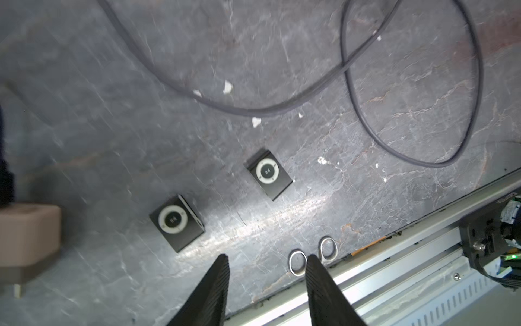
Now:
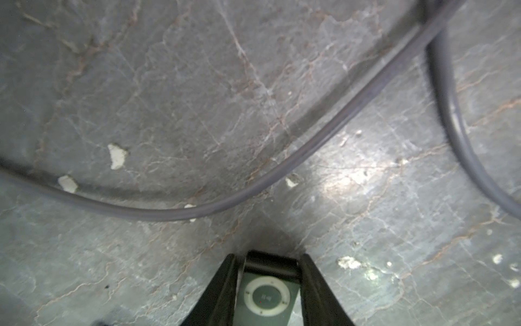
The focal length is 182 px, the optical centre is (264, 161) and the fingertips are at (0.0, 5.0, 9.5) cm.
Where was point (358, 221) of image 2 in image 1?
[325, 138]
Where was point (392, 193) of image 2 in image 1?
[338, 127]
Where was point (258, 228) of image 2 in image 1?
[284, 135]
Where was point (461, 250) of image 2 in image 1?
[364, 159]
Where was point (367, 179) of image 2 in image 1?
[328, 119]
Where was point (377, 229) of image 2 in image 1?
[332, 143]
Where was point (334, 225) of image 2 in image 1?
[316, 138]
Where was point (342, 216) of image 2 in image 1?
[319, 135]
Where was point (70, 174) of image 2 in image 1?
[200, 90]
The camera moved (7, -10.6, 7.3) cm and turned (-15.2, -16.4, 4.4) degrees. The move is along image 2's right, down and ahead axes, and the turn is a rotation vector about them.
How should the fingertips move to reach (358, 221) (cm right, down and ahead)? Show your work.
Same point in image 1: (325, 138)
Lens distortion: small
Corrected for the turn = (325, 138) rotated by (15.2, 16.4, -4.4) degrees = (395, 69)
Parallax in y = 69 − 221 = -152 px
Pixels from centre = 69 − 161 = -92 px
Depth = (focal length × move down − pixels from centre × move ahead) / parallax = (182 × (-10.6) − (-92) × 7.3) / (-152) = (-1929.2 − (-671.6)) / (-152) = -1257.6 / (-152) = 8.3 cm
Right of the camera ≈ 4.2 cm
Down from the camera ≈ 2.6 cm
Offset = (right, down, depth) − fingertips = (4.2, 2.6, 8.3) − (0.0, 5.0, 9.5) = (4.2, -2.4, -1.2) cm
Is that point where the fingertips would close? no
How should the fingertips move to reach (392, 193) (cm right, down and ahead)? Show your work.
Same point in image 1: (338, 127)
Lens distortion: small
Corrected for the turn = (338, 127) rotated by (15.2, 16.4, -4.4) degrees = (416, 50)
Parallax in y = 50 − 193 = -143 px
Pixels from centre = 50 − 161 = -111 px
Depth = (focal length × move down − pixels from centre × move ahead) / parallax = (182 × (-10.6) − (-111) × 7.3) / (-143) = (-1929.2 − (-810.3)) / (-143) = -1118.9 / (-143) = 7.8 cm
Right of the camera = (x − centre x) × depth / focal length = (392 − 264) × 7.8 / 182 = 5.5 cm
Down from the camera = (y − centre y) × depth / focal length = (193 − 161) × 7.8 / 182 = 1.4 cm
Offset = (right, down, depth) − fingertips = (5.5, 1.4, 7.8) − (0.0, 5.0, 9.5) = (5.5, -3.6, -1.7) cm
Is that point where the fingertips would close? no
